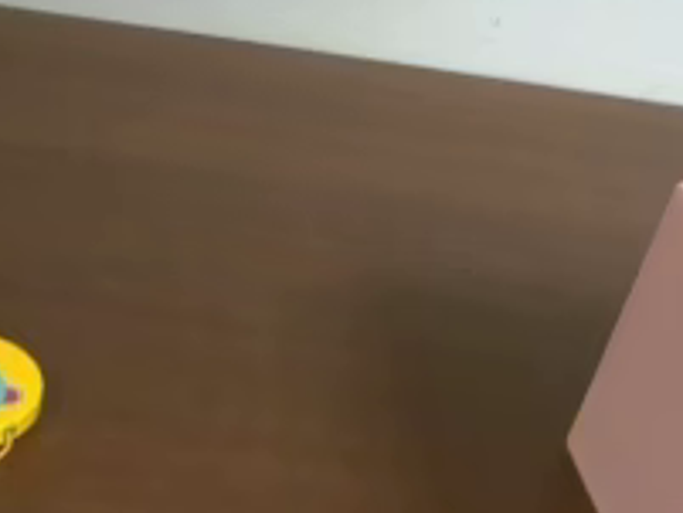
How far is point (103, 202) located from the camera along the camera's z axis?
453 millimetres

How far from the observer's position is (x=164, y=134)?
51.2 cm

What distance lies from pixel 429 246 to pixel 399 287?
1.53 inches

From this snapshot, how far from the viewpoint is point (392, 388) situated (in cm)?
39.5

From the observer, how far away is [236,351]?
1.288 ft

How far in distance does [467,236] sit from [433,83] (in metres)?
0.156

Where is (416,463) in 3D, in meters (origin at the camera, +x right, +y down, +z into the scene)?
(0.022, 0.066, 0.367)

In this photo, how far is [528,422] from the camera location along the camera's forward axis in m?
0.398

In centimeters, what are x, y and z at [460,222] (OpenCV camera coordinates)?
(5.0, -1.6, 50.2)

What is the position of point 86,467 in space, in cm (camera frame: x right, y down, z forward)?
(-7.8, 6.4, 33.0)

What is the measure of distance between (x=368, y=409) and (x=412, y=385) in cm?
2.3

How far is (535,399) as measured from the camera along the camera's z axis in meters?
0.410

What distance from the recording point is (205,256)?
1.432 ft

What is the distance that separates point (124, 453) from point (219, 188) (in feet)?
0.553

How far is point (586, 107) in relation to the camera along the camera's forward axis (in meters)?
0.634

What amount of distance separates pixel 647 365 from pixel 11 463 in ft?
0.634

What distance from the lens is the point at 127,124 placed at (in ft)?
1.686

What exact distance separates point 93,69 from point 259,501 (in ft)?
0.954
